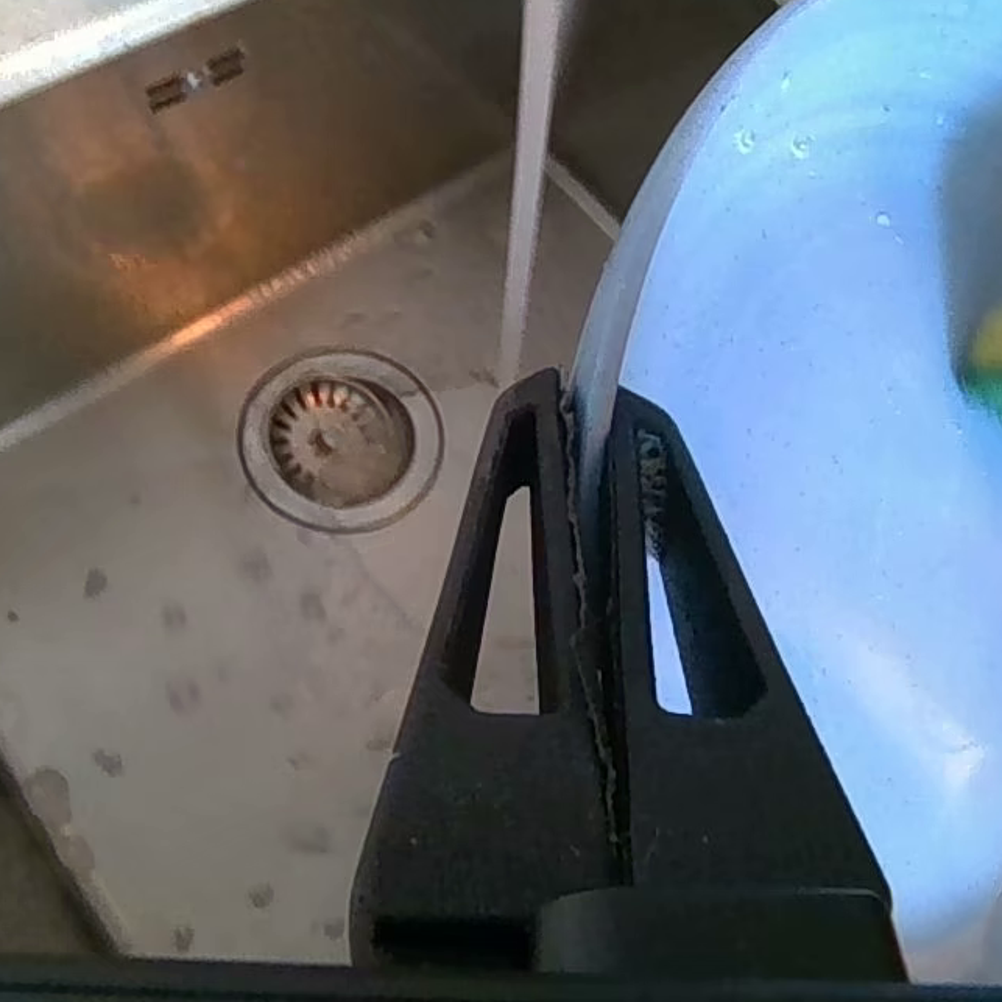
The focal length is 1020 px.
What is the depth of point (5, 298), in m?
0.508
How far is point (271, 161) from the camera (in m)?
0.556
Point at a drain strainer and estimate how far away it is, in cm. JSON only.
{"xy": [340, 419], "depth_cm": 61.5}
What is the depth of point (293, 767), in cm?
52.2
